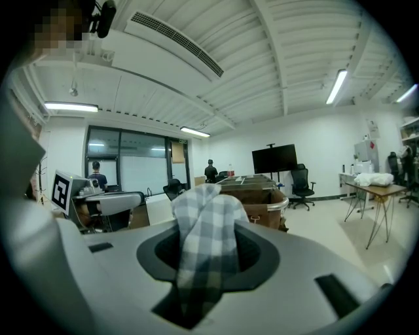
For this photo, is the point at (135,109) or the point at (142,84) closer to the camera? The point at (142,84)
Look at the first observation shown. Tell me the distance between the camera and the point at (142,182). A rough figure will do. 2.8 m
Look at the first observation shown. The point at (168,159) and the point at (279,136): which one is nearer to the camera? The point at (279,136)
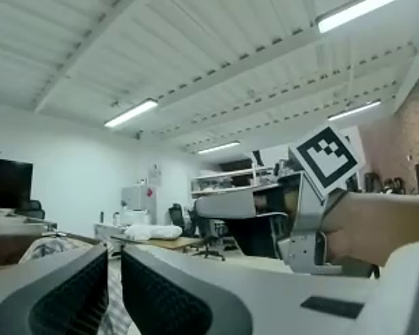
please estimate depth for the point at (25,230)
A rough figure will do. 0.5 m
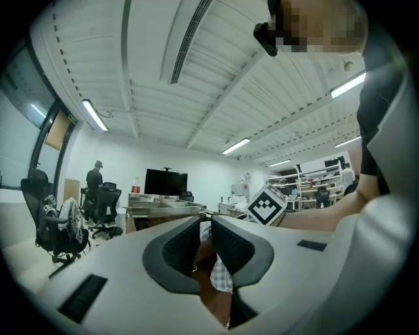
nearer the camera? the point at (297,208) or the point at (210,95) The point at (210,95)
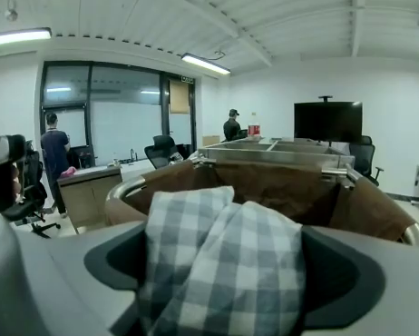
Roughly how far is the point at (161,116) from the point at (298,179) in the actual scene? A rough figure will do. 3.6 m
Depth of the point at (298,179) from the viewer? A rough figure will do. 0.3 m
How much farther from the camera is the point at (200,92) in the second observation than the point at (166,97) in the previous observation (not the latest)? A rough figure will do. 1.4 m
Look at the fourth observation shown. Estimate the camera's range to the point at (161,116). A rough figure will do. 3.3 m
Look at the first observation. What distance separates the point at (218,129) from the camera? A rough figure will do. 3.8 m
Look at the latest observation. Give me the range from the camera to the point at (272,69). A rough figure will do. 2.5 m
